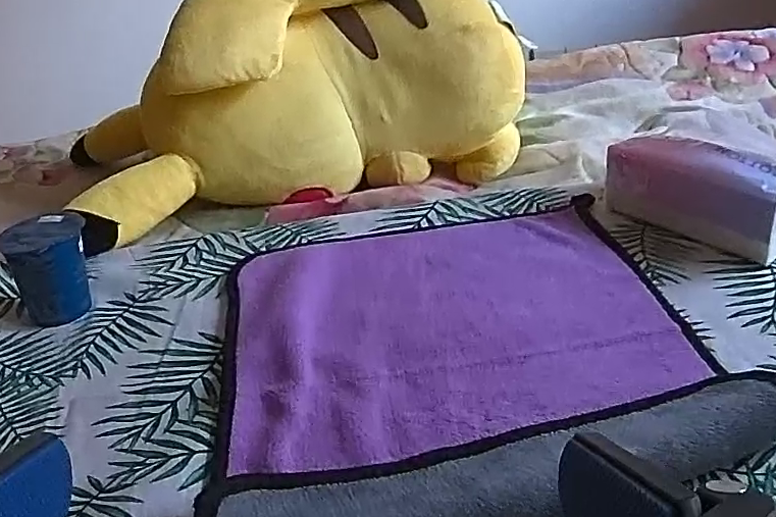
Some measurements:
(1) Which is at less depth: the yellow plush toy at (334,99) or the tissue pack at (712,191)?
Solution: The tissue pack.
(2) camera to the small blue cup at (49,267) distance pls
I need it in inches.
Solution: Around 20 in.
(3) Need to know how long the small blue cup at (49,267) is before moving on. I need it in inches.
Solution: Around 3 in.
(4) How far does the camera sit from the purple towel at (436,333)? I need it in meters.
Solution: Around 0.46 m.
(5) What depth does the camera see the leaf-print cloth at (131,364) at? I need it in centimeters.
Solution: Around 48 cm.
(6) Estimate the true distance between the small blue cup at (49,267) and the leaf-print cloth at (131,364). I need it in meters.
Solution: Around 0.10 m.
